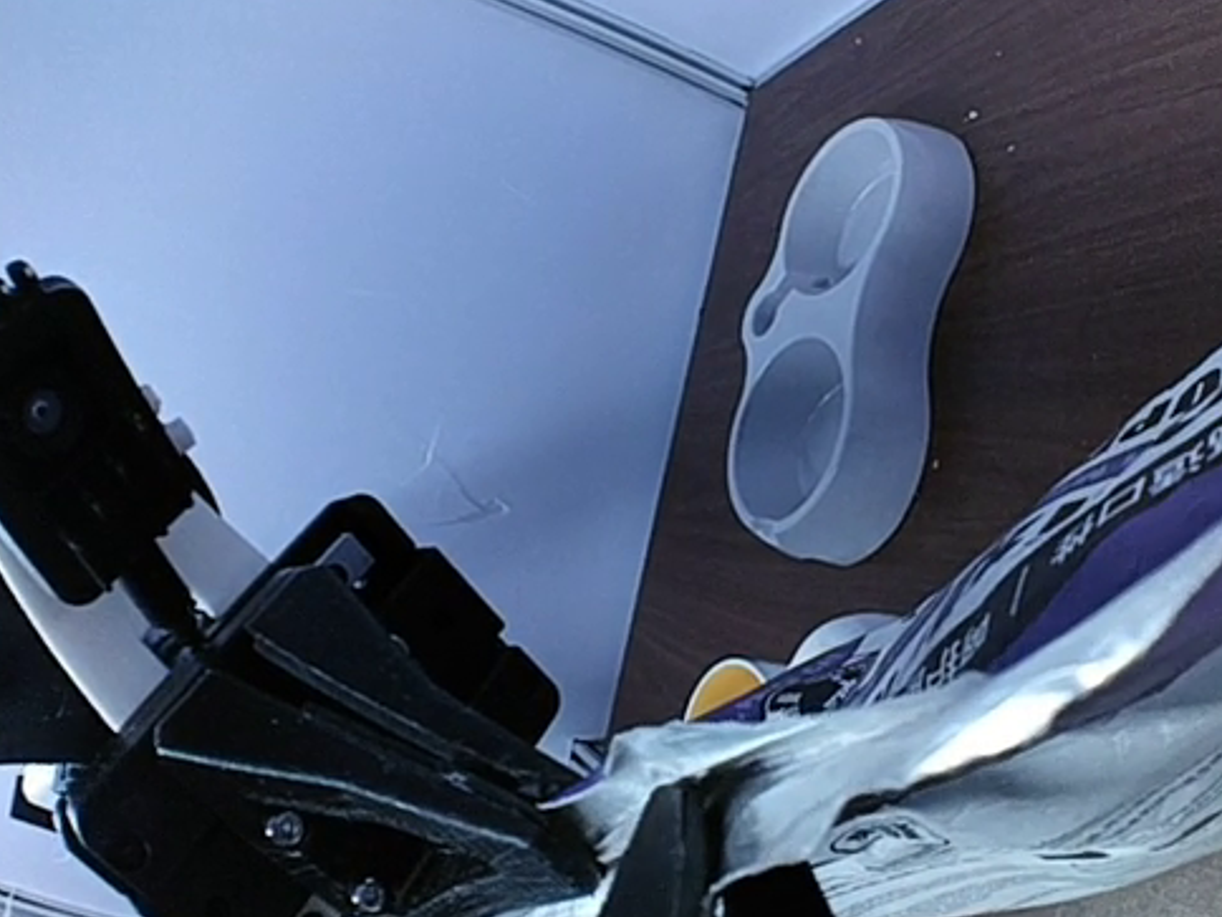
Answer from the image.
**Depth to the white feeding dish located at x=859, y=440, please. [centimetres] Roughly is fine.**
48

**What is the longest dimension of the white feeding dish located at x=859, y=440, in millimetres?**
287

